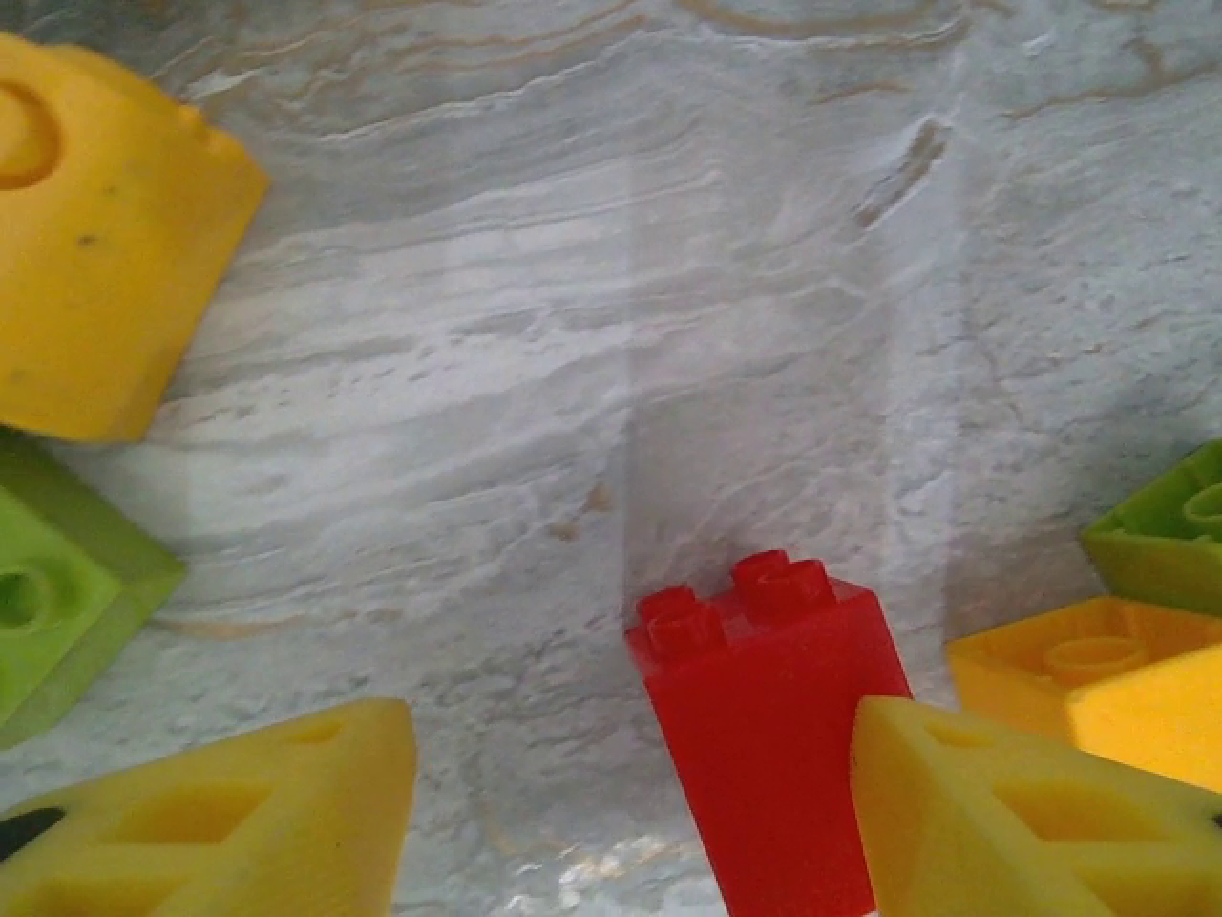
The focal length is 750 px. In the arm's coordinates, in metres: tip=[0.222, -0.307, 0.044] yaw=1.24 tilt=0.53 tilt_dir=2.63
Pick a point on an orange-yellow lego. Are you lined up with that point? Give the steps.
Orange-yellow lego: pixel (96, 230)
Going straight down, the gripper lands at: (611, 687)
Gap right in the image ≈ -0.067 m
Gap up in the image ≈ 0.064 m
Image right, in the arm's axes = (cos(yaw), sin(yaw)) = (cos(1.24), sin(1.24)) = (0.325, 0.946)
Image up, in the arm's axes = (-sin(yaw), cos(yaw)) = (-0.946, 0.325)
Move = gap right × image right + gap up × image up = -0.067 × (0.325, 0.946) + 0.064 × (-0.946, 0.325) = (-0.082, -0.043) m
Target = tip + move = (0.222, -0.307) + (-0.082, -0.043) = (0.140, -0.350) m
Distance to move = √((-0.082)² + (-0.043)²) = 0.093 m
Lined up (within 0.02 m)? 0.093 ≥ 0.02, so no
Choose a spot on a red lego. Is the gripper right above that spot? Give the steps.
Red lego: pixel (774, 736)
Going straight down, the gripper lands at: (611, 687)
Gap right in the image ≈ 0.019 m
Gap up in the image ≈ -0.001 m
Image right, in the arm's axes = (cos(yaw), sin(yaw)) = (cos(1.24), sin(1.24)) = (0.325, 0.946)
Image up, in the arm's axes = (-sin(yaw), cos(yaw)) = (-0.946, 0.325)
Move = gap right × image right + gap up × image up = 0.019 × (0.325, 0.946) + (-0.001) × (-0.946, 0.325) = (0.007, 0.018) m
Target = tip + move = (0.222, -0.307) + (0.007, 0.018) = (0.229, -0.289) m
Distance to move = √(0.007² + 0.018²) = 0.019 m
Lined up (within 0.02 m)? 0.019 < 0.02, so yes
